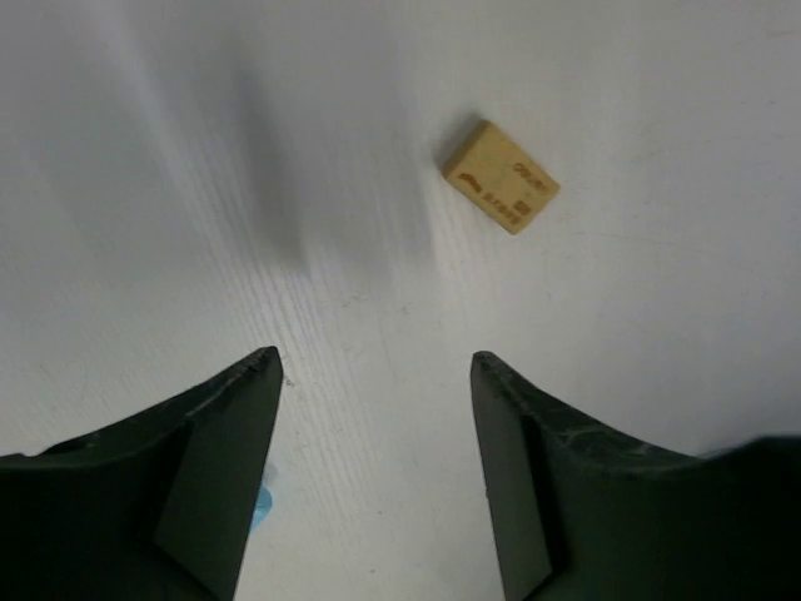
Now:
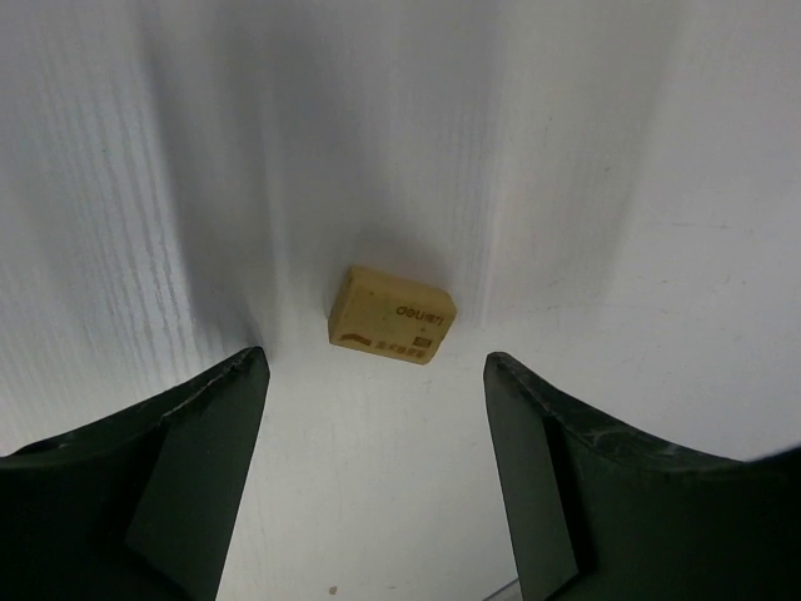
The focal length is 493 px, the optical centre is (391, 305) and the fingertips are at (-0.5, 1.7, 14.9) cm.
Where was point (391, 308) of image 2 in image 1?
[511, 161]
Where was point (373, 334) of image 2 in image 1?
[485, 183]
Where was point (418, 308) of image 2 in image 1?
[532, 171]
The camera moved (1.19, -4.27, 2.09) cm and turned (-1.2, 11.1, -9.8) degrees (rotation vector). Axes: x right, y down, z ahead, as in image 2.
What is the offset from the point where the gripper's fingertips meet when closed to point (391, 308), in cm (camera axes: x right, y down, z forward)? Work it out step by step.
Same point in image 1: (511, 161)
Lens distortion: small
With the camera's turn undone = (511, 161) rotated by (1.2, -11.1, 9.8) degrees = (437, 169)
Disparity in y = 169 - 308 = -139 px
Pixels from centre = 169 - 305 = -136 px
Depth = (focal length * move down - pixels from centre * move ahead) / disparity = (493 * (-4.27) - (-136) * 2.09) / (-139) = (-2105.11 - (-284.24)) / (-139) = -1820.87 / (-139) = 13.1 cm
Right of the camera = (x - centre x) * depth / focal length = (391 - 391) * 13.1 / 493 = 0.0 cm
Down from the camera = (y - centre y) * depth / focal length = (308 - 305) * 13.1 / 493 = 0.1 cm
Offset = (right, down, depth) - fingertips = (0.0, 0.1, 13.1) - (-0.5, 1.7, 14.9) = (0.5, -1.6, -1.8) cm
If I closed now, would that point be between the fingertips? no
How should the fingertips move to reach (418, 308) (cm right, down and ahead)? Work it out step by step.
Same point in image 1: (532, 171)
Lens distortion: small
With the camera's turn undone = (532, 171) rotated by (1.2, -11.1, 9.8) degrees = (454, 183)
Disparity in y = 183 - 308 = -125 px
Pixels from centre = 183 - 305 = -122 px
Depth = (focal length * move down - pixels from centre * move ahead) / disparity = (493 * (-4.27) - (-122) * 2.09) / (-125) = (-2105.11 - (-254.98)) / (-125) = -1850.13 / (-125) = 14.8 cm
Right of the camera = (x - centre x) * depth / focal length = (418 - 391) * 14.8 / 493 = 0.8 cm
Down from the camera = (y - centre y) * depth / focal length = (308 - 305) * 14.8 / 493 = 0.1 cm
Offset = (right, down, depth) - fingertips = (0.8, 0.1, 14.8) - (-0.5, 1.7, 14.9) = (1.3, -1.6, -0.1) cm
If I closed now, would that point be between the fingertips? maybe
